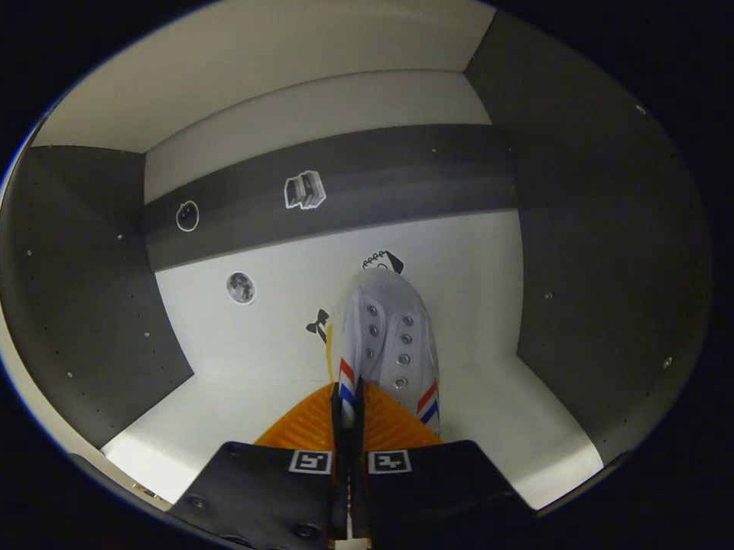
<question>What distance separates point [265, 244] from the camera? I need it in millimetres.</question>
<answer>255 millimetres.</answer>
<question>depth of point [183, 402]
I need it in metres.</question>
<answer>0.229 metres.</answer>
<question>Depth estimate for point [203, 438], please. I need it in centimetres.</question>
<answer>16.6 centimetres.</answer>
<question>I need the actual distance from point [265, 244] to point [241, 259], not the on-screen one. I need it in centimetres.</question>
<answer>3.9 centimetres.</answer>
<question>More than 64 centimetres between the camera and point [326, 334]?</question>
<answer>No.</answer>
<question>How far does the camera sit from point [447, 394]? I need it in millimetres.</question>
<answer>238 millimetres.</answer>
